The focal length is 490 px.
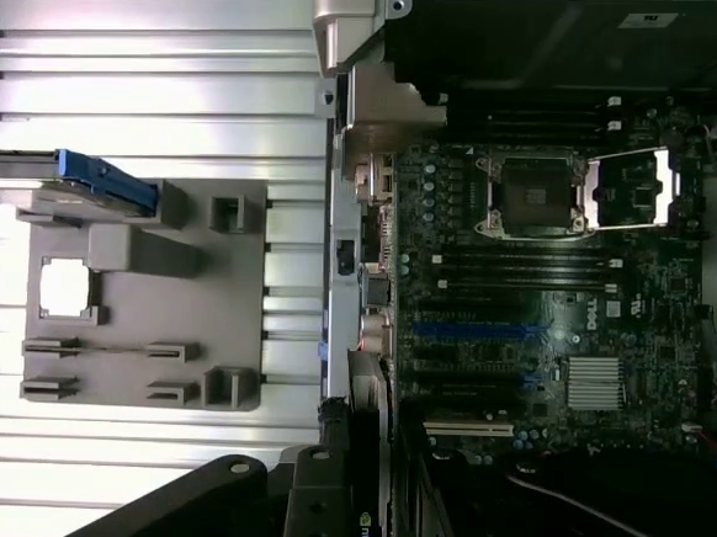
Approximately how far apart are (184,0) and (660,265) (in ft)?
1.622

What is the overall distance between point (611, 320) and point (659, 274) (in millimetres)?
58

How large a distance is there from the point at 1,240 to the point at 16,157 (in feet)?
0.690

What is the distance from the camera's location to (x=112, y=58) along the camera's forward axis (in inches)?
17.95

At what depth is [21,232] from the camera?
45.0 cm

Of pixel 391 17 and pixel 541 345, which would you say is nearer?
pixel 391 17

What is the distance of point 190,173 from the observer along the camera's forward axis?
44.8 cm

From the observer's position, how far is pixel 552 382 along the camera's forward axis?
413mm

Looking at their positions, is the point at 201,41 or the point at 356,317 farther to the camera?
the point at 201,41

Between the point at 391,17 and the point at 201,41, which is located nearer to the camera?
the point at 391,17

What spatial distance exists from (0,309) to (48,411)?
0.108 meters

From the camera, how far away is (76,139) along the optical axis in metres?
0.453

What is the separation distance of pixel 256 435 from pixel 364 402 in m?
0.319

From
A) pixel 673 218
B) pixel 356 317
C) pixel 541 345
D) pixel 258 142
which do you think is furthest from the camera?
pixel 258 142

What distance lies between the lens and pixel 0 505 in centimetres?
43.7

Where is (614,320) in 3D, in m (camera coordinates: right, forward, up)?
(0.218, 0.416, -0.045)

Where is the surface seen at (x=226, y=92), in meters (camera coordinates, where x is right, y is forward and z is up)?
(-0.124, 0.450, 0.163)

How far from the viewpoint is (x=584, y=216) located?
0.414m

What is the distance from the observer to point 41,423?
439mm

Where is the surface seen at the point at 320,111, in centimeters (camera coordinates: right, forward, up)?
(-2.3, 29.1, 9.4)

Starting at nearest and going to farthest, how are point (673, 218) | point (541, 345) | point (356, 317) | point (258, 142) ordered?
point (356, 317)
point (673, 218)
point (541, 345)
point (258, 142)

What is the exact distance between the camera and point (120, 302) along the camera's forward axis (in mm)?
435

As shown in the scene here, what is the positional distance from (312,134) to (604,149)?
255mm
